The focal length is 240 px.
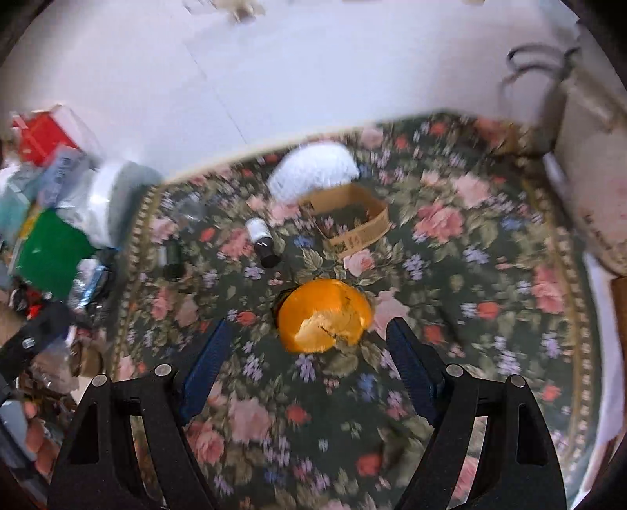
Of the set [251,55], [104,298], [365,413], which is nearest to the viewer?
[365,413]

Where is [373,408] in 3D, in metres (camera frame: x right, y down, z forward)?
(0.060, 0.134, 0.180)

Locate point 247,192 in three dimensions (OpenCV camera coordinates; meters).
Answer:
(-0.100, -0.112, 0.386)

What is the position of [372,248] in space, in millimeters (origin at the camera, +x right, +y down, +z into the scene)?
(73, -12, 261)

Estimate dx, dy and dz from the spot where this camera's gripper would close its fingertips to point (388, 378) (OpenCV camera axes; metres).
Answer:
(0.073, 0.071, 0.061)

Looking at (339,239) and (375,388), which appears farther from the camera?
(339,239)

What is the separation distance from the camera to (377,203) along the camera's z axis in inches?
9.43

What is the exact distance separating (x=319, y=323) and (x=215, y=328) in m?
0.11

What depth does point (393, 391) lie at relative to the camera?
18.2cm

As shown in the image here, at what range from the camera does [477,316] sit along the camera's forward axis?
0.18 meters

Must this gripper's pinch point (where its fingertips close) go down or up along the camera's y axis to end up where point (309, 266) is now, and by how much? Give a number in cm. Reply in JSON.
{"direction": "up", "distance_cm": 2.8}

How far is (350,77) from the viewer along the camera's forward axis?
9.82 inches

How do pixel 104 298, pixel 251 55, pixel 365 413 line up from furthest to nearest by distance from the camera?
pixel 104 298, pixel 251 55, pixel 365 413

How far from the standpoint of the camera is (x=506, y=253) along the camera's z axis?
0.20 meters

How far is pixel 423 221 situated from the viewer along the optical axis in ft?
0.83

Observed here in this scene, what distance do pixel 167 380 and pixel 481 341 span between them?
24.0cm

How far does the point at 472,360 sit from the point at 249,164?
420mm

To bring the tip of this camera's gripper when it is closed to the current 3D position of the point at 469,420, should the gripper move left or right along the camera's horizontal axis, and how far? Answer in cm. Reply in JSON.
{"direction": "right", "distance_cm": 4.6}

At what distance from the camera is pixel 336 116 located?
30.8 centimetres

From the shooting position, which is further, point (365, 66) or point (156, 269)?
point (156, 269)

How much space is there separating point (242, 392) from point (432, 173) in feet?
1.18

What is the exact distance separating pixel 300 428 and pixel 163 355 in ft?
0.72

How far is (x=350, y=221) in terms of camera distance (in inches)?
11.34

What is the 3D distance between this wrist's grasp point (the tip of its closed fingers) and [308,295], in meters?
0.07

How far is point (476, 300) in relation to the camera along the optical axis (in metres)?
0.19

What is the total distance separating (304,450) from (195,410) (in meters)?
0.17

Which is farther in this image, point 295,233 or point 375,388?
point 295,233
